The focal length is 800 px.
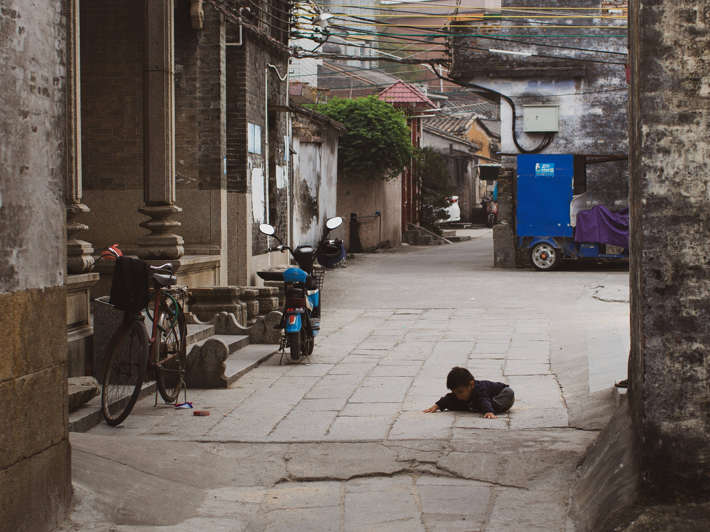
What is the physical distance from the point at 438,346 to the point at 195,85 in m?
5.12

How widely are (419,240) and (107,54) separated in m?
19.6

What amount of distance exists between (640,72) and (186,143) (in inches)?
335

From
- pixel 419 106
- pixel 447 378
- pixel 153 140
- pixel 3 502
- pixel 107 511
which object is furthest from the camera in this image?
pixel 419 106

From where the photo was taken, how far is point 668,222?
336cm

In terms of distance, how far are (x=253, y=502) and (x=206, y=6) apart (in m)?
8.51

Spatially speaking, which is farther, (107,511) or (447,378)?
(447,378)

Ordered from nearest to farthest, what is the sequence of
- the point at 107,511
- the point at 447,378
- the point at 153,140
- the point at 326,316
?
the point at 107,511
the point at 447,378
the point at 153,140
the point at 326,316

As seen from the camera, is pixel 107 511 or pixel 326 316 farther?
pixel 326 316

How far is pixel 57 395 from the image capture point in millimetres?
3573

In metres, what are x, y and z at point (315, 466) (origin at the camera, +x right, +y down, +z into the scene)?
(-0.23, 1.18, 4.70)

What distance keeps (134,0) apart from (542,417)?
755cm

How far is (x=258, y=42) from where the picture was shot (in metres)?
12.5

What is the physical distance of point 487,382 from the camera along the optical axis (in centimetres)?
594

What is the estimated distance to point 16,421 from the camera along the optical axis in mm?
3233

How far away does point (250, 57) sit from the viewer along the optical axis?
1201 centimetres

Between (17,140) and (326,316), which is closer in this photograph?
(17,140)

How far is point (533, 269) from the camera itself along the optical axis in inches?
718

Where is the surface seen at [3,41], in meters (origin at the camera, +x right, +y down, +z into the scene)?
(-1.41, -0.90, 3.19)

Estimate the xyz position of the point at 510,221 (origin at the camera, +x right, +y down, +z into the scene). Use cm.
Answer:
(367, -105, 1893)

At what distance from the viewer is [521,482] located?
4.36 metres

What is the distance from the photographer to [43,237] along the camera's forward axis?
3.48m

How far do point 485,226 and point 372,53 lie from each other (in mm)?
16978
